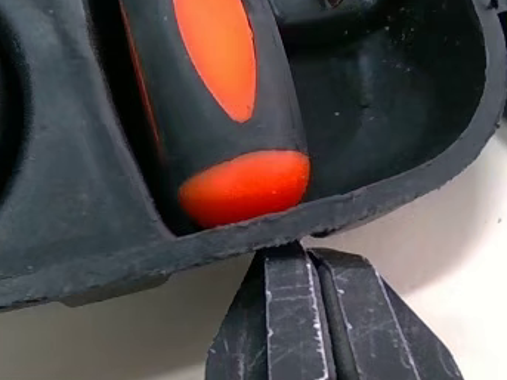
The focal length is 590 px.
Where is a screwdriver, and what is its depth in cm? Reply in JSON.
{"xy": [207, 51], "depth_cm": 9.1}
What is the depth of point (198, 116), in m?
0.090
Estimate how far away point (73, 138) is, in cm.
8.8
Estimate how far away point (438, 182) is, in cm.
9.1
